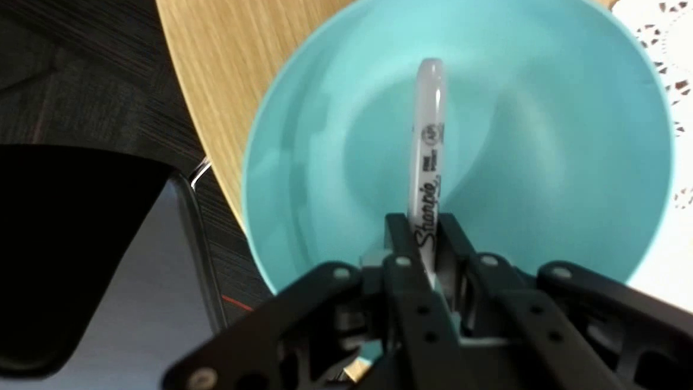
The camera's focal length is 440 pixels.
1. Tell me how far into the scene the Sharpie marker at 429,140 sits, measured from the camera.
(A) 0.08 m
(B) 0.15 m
(B)
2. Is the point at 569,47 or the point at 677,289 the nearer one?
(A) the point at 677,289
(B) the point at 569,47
(B)
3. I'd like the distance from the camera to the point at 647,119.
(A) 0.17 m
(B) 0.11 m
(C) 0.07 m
(A)
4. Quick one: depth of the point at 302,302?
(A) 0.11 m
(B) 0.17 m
(A)
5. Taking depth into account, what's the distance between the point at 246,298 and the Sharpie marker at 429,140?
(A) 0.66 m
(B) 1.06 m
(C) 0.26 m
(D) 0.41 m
(B)
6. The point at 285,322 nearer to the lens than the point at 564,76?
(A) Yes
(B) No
(A)
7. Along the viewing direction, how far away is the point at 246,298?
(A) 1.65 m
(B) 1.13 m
(B)
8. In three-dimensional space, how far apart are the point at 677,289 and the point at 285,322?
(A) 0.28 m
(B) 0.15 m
(A)
